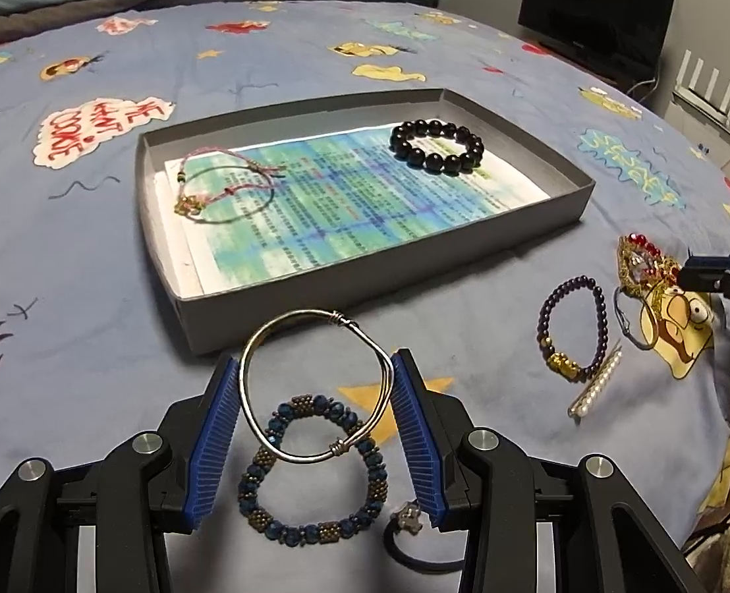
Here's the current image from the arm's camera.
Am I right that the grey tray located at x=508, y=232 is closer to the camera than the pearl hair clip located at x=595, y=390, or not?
no

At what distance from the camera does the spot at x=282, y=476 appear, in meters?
It's 0.145 meters away.

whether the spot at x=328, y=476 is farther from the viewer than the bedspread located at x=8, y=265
no

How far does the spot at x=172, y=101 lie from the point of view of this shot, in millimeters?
357 millimeters.

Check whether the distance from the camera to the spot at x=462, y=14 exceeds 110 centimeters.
yes

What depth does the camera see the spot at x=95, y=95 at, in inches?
It's 14.2 inches away.

